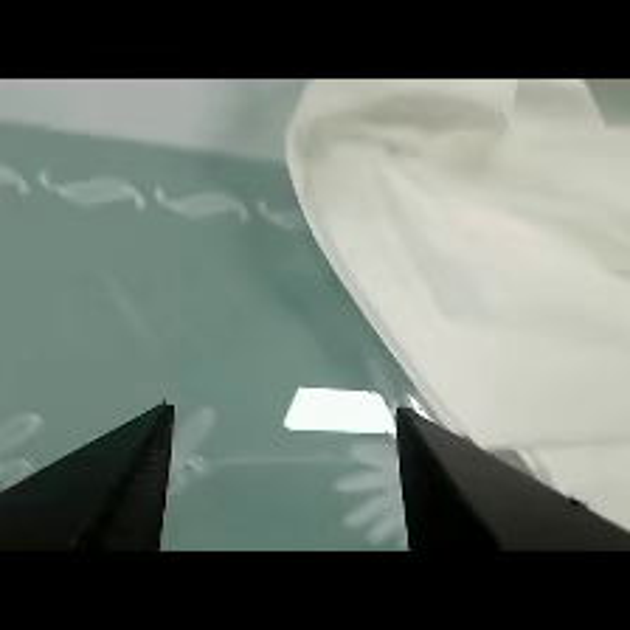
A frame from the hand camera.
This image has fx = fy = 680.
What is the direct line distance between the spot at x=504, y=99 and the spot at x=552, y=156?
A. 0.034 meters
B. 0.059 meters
A

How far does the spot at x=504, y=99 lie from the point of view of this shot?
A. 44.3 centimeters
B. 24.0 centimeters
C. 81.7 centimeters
B

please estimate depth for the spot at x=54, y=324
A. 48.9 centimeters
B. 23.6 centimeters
B

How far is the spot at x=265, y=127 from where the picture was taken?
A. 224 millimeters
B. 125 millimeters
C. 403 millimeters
A

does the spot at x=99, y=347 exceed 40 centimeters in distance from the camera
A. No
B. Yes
A

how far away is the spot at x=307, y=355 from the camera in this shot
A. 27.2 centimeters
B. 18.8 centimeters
A

